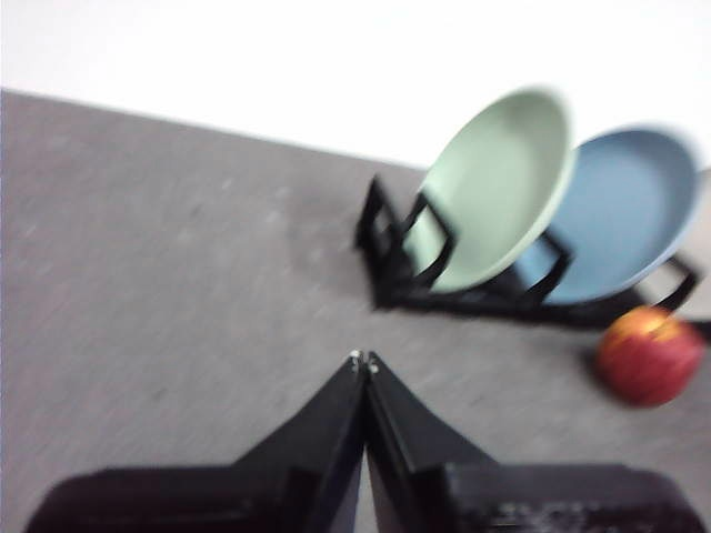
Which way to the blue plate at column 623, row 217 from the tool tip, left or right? Right.
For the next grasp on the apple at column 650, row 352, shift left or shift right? Right, judging by the image.
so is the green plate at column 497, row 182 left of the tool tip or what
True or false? false
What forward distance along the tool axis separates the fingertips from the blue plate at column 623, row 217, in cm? Something like 36 centimetres.
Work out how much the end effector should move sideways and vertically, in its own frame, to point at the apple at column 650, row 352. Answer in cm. Go 22 centimetres right and 13 centimetres down.
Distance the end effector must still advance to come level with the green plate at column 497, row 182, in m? 0.38 metres.
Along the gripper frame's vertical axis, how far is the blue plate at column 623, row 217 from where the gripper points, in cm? You'd move 5 centimetres down.
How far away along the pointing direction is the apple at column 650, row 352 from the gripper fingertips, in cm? Something like 23 centimetres.
